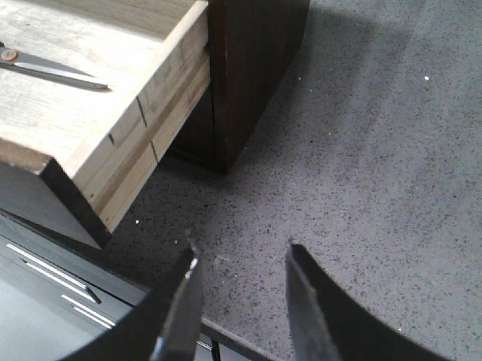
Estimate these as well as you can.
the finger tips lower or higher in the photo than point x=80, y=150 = lower
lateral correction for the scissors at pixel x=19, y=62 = left
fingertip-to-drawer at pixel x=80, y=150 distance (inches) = 3.8
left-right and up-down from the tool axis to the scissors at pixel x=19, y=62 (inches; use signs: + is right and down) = -6.4, -2.0
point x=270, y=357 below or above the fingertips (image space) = below
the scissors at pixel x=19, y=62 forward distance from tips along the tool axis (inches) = 7.4
